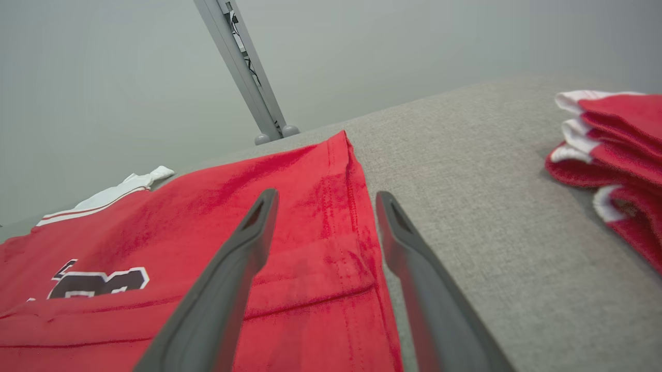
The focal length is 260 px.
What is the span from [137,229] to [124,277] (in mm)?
40

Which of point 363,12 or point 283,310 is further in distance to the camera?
point 363,12

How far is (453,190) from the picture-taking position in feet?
0.560

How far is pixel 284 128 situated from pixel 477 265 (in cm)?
54.3

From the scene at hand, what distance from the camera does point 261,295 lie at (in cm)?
13.2

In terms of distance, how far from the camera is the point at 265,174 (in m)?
0.222

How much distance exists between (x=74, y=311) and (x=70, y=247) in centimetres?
12.3

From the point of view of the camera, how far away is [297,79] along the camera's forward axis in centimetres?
54.3

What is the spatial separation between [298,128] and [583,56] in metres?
0.657

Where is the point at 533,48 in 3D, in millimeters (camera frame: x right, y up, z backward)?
(432, 284, -515)

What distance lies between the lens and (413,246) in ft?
0.255

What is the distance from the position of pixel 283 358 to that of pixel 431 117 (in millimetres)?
243

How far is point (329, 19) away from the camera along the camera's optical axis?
474 mm

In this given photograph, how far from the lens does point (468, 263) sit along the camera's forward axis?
0.432ft

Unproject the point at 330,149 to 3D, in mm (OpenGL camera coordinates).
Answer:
(1, 30, -221)

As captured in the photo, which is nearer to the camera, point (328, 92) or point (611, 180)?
point (611, 180)

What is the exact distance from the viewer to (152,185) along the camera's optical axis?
12.42 inches

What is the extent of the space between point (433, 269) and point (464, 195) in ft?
0.376

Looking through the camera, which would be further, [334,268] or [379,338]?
[334,268]

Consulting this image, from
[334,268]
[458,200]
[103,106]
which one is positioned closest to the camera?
[334,268]

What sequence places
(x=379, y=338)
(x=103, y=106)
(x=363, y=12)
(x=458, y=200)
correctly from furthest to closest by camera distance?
1. (x=103, y=106)
2. (x=363, y=12)
3. (x=458, y=200)
4. (x=379, y=338)

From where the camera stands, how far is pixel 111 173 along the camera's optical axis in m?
0.656

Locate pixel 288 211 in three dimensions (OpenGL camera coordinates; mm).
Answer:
(-29, -20, -180)
